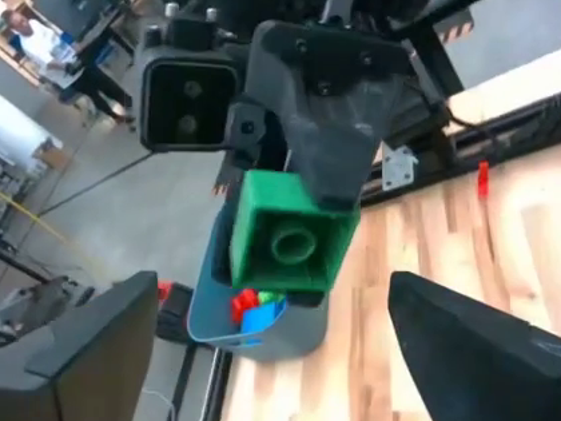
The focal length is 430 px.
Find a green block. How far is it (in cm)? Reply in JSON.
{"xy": [290, 242], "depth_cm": 13.2}
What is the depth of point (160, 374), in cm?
217.2
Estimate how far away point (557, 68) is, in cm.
62.7
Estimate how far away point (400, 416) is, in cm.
49.6
